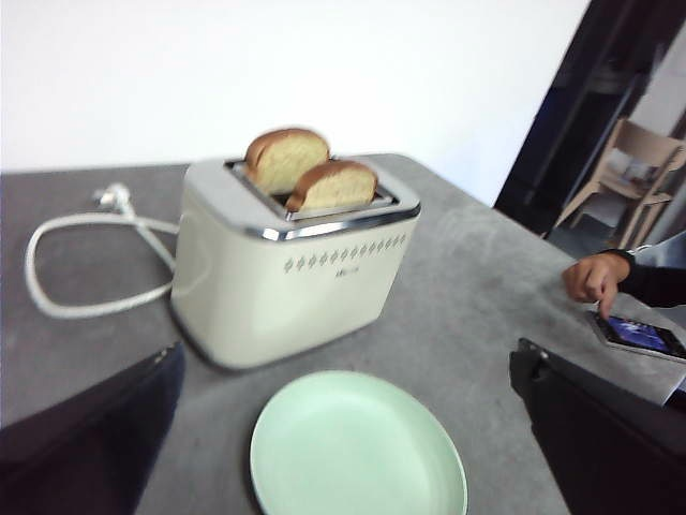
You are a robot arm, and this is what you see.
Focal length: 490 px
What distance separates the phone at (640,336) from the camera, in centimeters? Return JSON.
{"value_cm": 80.6}
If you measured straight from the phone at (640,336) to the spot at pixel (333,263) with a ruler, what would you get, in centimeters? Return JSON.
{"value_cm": 60.4}
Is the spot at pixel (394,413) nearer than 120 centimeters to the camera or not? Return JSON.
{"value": true}
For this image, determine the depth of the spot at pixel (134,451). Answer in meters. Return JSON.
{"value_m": 0.103}
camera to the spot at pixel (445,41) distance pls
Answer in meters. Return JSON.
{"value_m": 1.168}
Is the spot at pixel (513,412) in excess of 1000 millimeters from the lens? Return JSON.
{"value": false}
